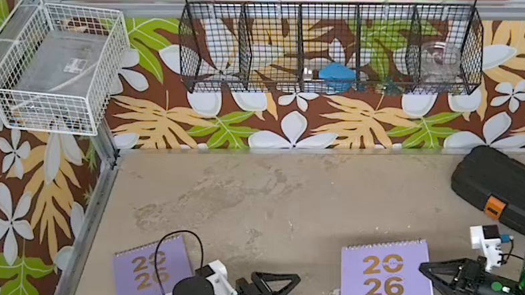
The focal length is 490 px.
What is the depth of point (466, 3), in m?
0.929
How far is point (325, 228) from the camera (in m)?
1.086
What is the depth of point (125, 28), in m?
0.952
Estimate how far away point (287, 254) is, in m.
1.053
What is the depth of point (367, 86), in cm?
95.6
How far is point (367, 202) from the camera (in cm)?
113.9
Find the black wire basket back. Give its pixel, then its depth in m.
(246, 38), 0.988 m
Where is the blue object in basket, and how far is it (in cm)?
(339, 78), 95.6 cm
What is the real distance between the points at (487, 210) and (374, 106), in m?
0.355
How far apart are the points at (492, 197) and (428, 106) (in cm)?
26.6
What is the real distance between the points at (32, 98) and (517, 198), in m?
0.943
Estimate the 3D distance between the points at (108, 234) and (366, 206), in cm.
58.3
